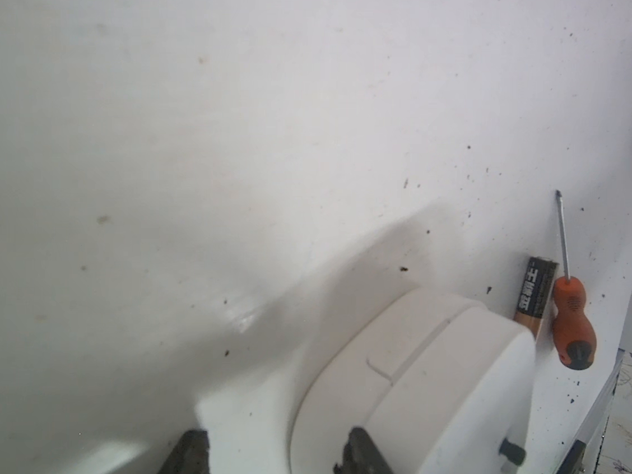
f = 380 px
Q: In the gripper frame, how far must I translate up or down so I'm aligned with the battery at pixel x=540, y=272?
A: 3.0 centimeters down.
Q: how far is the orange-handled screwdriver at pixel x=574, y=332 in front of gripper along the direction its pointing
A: 15.6 centimeters.
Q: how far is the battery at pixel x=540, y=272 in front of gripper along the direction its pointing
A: 12.5 centimeters.
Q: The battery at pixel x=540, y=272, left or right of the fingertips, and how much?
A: 15.3 centimeters right.
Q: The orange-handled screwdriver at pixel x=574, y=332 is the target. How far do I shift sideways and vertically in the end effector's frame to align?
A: 21.9 centimeters right, 9.9 centimeters down.
